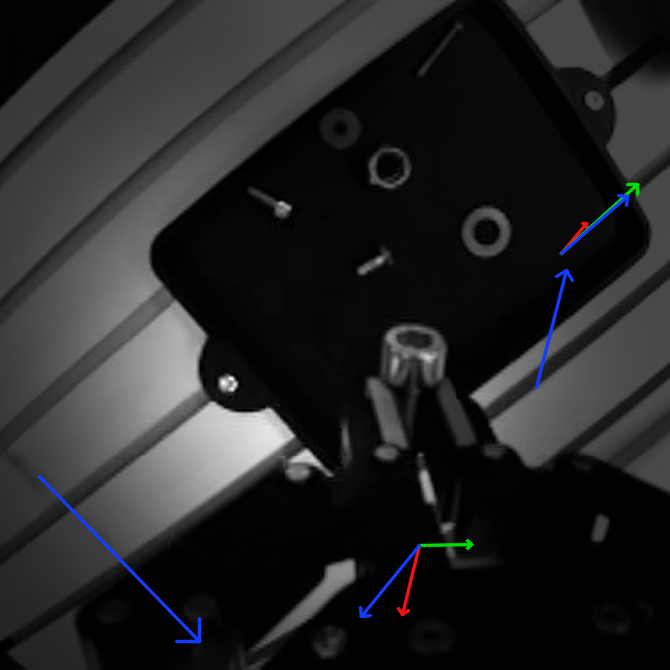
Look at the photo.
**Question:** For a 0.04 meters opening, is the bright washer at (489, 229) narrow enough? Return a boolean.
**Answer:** True

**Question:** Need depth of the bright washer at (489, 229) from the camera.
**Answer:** About 0.309 meters.

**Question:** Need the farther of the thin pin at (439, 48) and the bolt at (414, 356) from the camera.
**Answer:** The thin pin.

